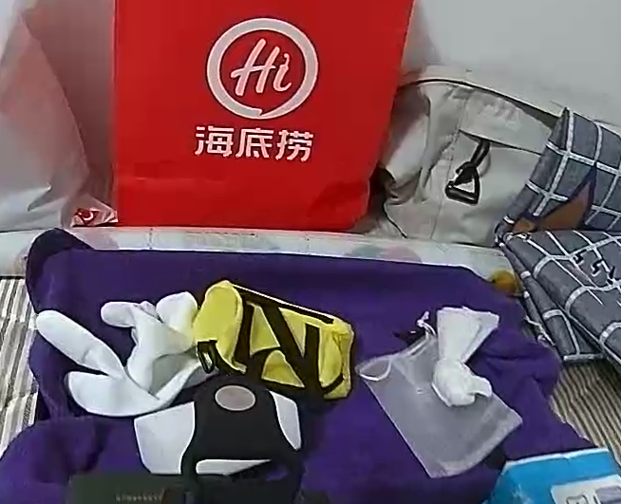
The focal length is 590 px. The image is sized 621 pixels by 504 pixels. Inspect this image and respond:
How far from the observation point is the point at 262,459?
0.13 meters

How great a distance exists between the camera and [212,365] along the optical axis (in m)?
0.34

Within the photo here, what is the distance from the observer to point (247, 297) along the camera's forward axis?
389 millimetres

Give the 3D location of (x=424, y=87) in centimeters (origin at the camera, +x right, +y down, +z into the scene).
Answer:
(10.6, -15.2, 51.5)

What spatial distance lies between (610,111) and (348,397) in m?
0.55

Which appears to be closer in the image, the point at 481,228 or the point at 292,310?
the point at 292,310

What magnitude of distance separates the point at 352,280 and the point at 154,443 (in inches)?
9.02

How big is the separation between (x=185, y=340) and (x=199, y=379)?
0.03 meters

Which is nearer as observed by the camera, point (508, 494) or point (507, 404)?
point (508, 494)

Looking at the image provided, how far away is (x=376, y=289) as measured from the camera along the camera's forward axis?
1.542ft

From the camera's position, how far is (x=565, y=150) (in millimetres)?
492

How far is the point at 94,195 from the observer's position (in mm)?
504

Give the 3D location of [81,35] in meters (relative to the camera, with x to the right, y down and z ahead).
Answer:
(-0.200, -0.206, 0.479)

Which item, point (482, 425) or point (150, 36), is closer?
point (482, 425)

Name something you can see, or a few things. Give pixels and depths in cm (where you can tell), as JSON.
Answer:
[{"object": "red paper bag", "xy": [262, 77], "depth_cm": 44.7}, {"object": "metal stud", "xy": [236, 405], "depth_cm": 13.8}, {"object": "purple towel", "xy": [348, 466]}, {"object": "yellow-and-black pouch", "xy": [280, 345], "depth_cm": 37.3}]

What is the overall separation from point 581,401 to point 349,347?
0.21 metres

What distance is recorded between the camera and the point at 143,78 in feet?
1.41

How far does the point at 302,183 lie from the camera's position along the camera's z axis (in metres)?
0.51
